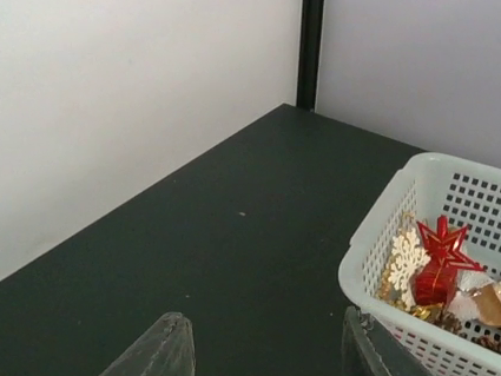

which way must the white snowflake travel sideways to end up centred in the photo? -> left
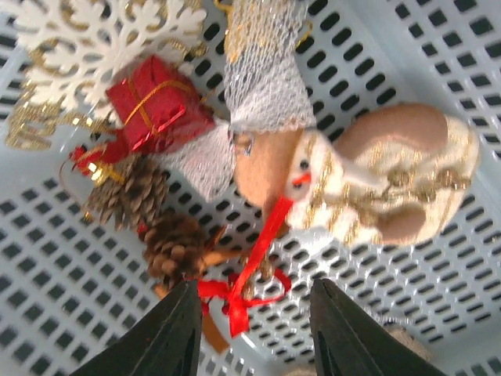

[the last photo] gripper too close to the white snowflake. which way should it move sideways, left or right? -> right
